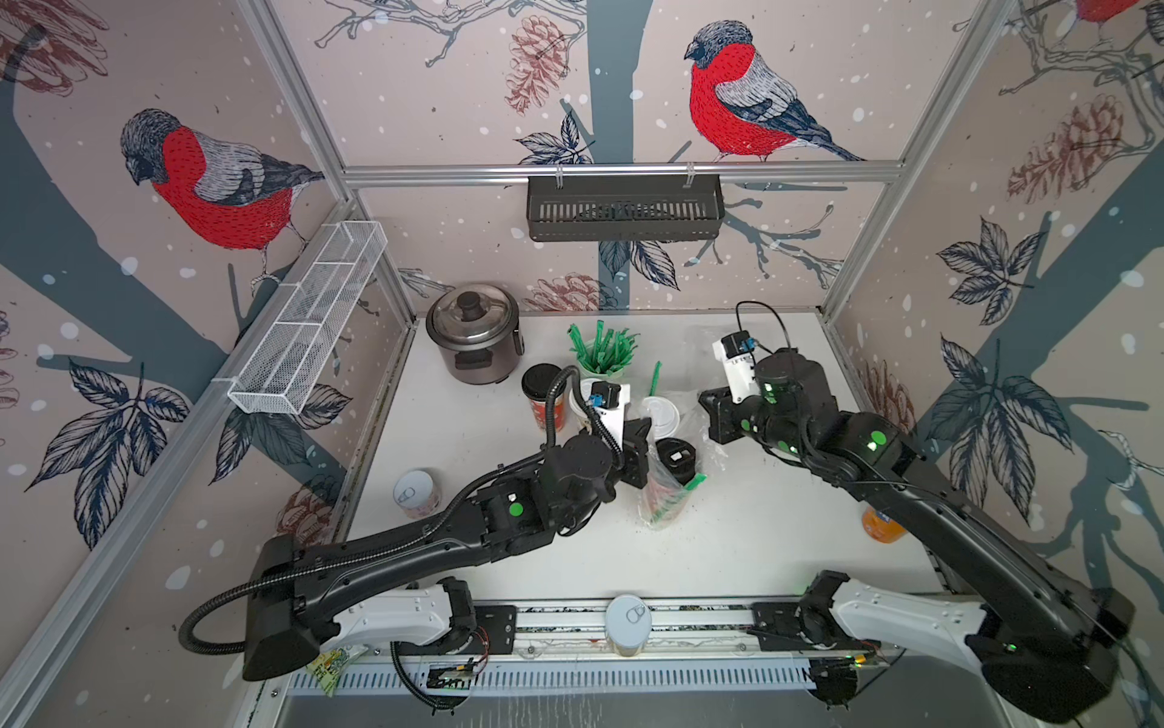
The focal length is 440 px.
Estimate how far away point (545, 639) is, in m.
0.745
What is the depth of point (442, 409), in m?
1.064
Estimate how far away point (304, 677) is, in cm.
71.4
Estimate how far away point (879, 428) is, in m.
0.466
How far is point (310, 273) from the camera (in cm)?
80.7
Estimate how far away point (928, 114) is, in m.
0.855
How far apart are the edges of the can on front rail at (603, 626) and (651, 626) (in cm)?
7.7
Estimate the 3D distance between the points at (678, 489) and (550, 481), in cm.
25.9
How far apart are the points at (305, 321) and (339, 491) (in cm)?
39.8
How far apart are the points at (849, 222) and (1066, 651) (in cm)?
91.3
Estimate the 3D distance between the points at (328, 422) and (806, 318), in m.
1.224
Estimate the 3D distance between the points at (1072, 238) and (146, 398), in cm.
122.8
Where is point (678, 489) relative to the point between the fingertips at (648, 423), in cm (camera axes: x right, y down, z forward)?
4.4, 9.9, -0.7
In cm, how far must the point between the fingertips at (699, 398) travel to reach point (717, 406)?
11.1
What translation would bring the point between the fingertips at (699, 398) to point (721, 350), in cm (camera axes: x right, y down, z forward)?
1.0, -7.6, -8.9
